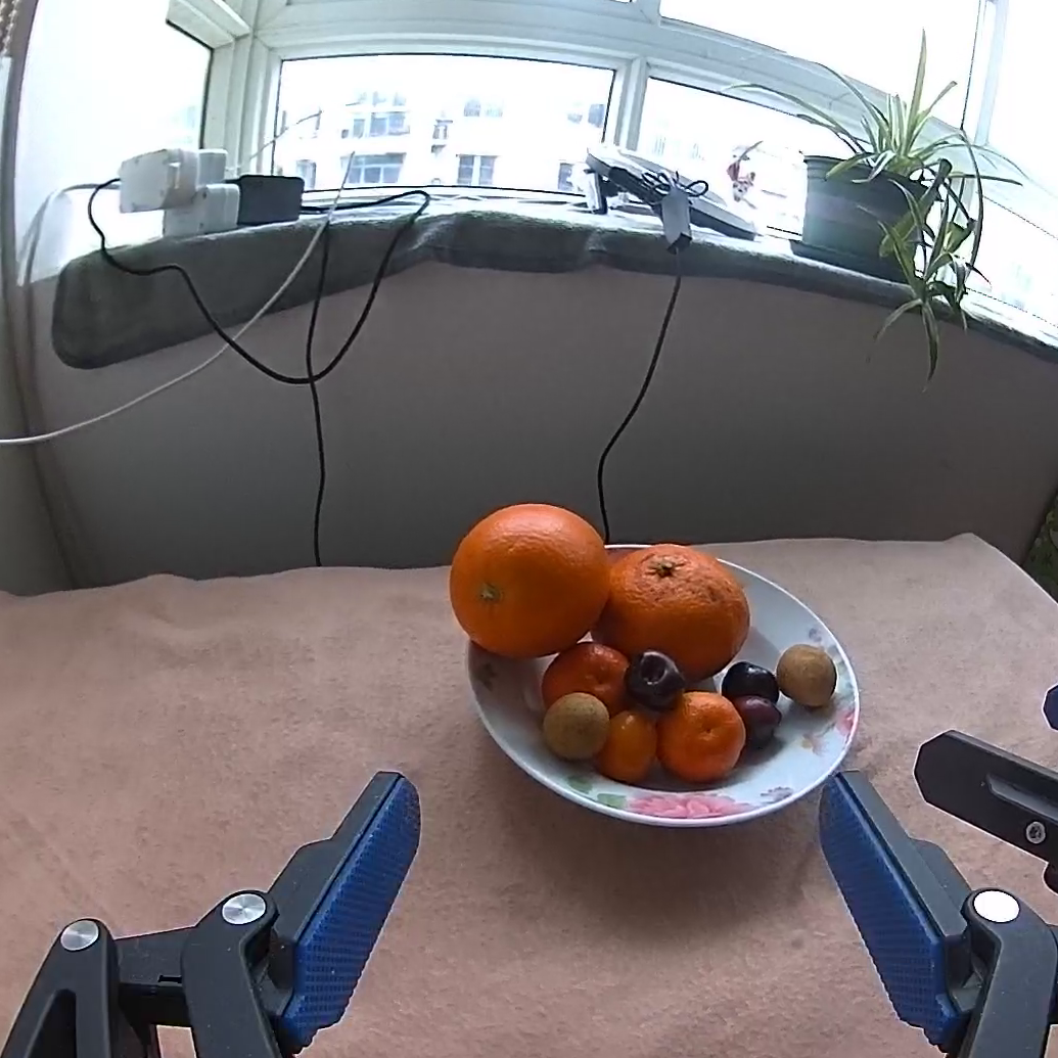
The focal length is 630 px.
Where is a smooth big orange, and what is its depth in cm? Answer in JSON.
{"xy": [532, 566], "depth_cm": 23.2}
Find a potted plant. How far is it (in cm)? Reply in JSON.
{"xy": [895, 212], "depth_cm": 41.6}
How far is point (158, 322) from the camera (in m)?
0.323
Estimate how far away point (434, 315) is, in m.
0.395
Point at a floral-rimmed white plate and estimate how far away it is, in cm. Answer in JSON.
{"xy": [811, 746], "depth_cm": 25.6}
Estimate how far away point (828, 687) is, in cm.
26.7
